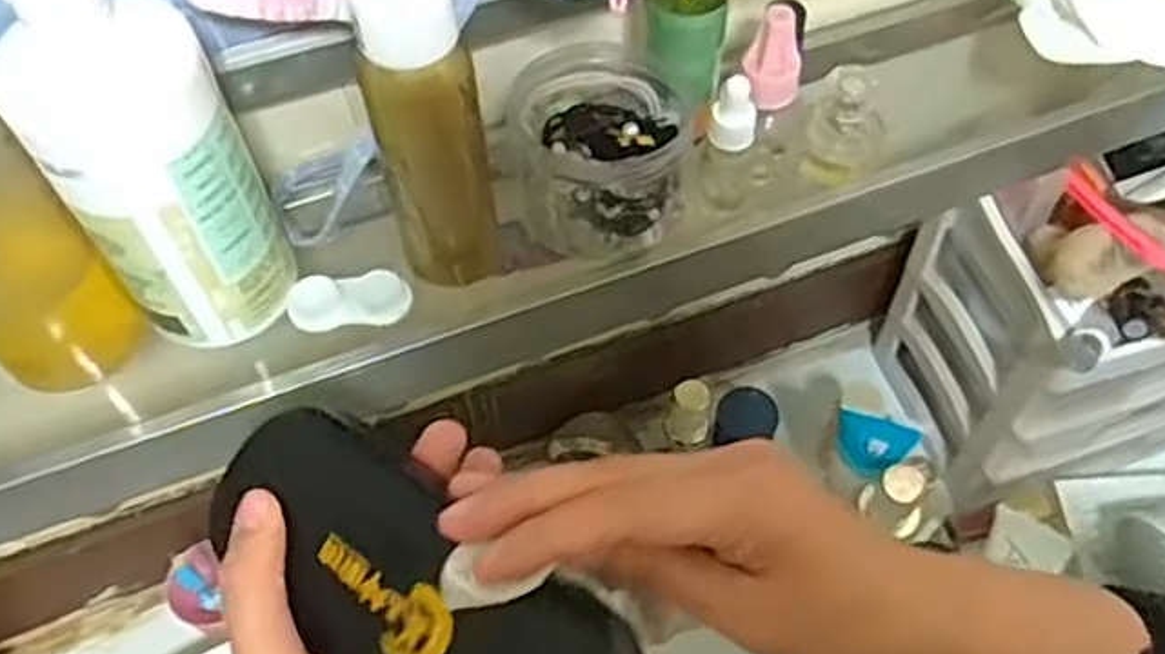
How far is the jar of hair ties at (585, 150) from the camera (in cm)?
46.9
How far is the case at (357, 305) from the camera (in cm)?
46.2
